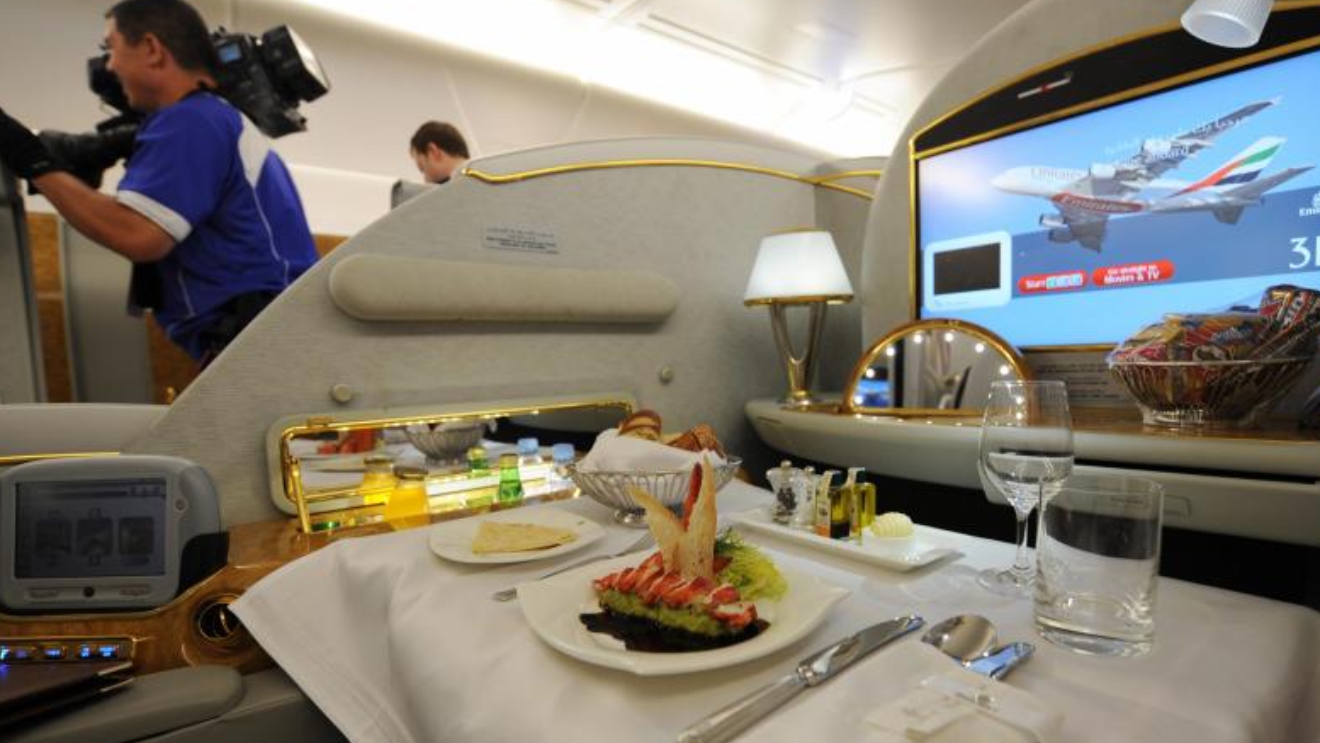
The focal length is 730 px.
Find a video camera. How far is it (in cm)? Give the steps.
Position in the image: (236, 79)
Opposite edges: (46, 147), (318, 62)
Size in the image = sqrt((318 - 46)^2 + (147 - 62)^2) = 285 px
Real size: about 50.5 cm
Distance = focal length * real size / size in the image = 730 * 50.5 / 285 = 129.4 cm
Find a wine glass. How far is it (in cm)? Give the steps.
Position in the image: (1025, 463)
Opposite edges: (1011, 595), (1032, 383)
Size in the image = sqrt((1032 - 1011)^2 + (595 - 383)^2) = 213 px
Real size: about 18.3 cm
Distance = focal length * real size / size in the image = 730 * 18.3 / 213 = 62.7 cm
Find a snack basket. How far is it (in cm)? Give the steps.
Position in the image: (1208, 388)
Opposite edges: (1130, 391), (1300, 376)
Size in the image = sqrt((1300 - 1130)^2 + (391 - 376)^2) = 171 px
Real size: about 16.6 cm
Distance = focal length * real size / size in the image = 730 * 16.6 / 171 = 70.9 cm
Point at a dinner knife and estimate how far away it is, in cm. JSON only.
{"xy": [790, 686], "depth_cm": 44.9}
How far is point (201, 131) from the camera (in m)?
1.097
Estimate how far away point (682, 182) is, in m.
1.328
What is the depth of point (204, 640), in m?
0.764
